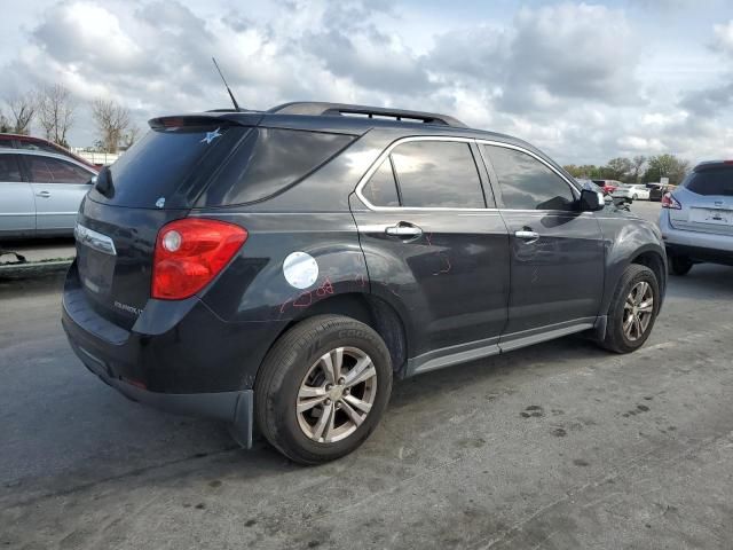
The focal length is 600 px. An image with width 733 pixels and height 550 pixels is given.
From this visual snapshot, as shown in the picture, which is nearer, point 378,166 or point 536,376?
point 378,166

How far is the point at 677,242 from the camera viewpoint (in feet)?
26.3

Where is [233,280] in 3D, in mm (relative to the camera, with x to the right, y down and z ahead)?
(-585, 23, 2646)

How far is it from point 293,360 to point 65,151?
32.9 ft

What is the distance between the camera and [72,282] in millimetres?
3439

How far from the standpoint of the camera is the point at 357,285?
3.00 m

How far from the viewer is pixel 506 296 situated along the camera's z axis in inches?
149

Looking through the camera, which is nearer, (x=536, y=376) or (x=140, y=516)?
(x=140, y=516)

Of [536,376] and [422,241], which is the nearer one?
[422,241]

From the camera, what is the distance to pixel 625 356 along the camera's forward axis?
4891 mm

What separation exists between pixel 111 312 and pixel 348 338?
1.15 m

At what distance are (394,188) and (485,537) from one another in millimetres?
1778

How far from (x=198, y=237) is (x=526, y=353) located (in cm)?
318

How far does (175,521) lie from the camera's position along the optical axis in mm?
2551

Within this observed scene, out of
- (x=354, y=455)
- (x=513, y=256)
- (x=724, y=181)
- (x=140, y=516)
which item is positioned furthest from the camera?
(x=724, y=181)

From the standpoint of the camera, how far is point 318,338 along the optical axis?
2854 millimetres

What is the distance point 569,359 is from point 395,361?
6.65 ft

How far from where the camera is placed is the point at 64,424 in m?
3.40

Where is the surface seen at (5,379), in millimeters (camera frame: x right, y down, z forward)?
(-2408, 698, 4023)

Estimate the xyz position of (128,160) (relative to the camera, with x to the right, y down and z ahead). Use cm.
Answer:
(-130, -62, 330)

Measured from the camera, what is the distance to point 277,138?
2.95m

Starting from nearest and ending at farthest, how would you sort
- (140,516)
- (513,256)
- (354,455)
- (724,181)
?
1. (140,516)
2. (354,455)
3. (513,256)
4. (724,181)

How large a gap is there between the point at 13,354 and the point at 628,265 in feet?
15.6
